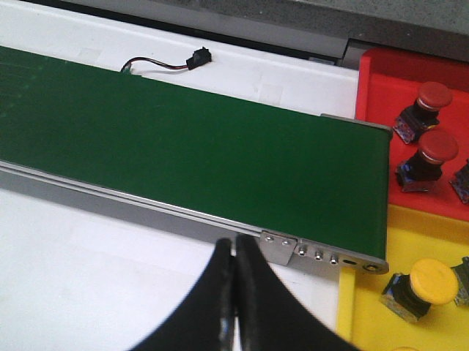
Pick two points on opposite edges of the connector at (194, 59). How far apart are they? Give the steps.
Real size ≈ 3.9 cm
Opposite edges: (186, 64), (209, 52)
Size in pixels = √((209 - 186)² + (64 - 52)²) = 26 px
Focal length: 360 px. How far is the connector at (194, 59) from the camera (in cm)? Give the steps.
Distance = focal length × real size / size in pixels = 360 × 3.9 / 26 = 54.0 cm
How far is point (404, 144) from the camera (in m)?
0.467
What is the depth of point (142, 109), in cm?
39.7
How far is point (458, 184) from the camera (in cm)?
42.1
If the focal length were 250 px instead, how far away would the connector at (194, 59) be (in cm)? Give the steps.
Distance = focal length × real size / size in pixels = 250 × 3.9 / 26 = 37.5 cm
